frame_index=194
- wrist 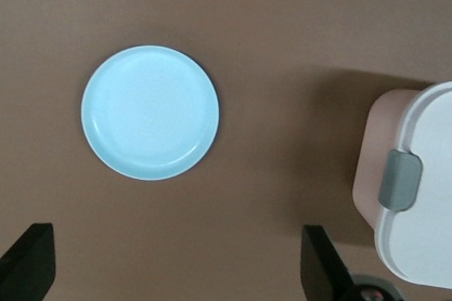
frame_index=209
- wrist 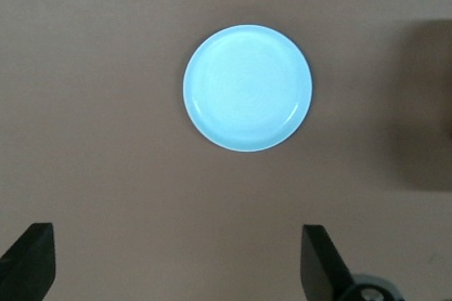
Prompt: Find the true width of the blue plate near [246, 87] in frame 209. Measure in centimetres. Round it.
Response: In reality, the blue plate near [246, 87] in frame 209 is 19 cm wide.

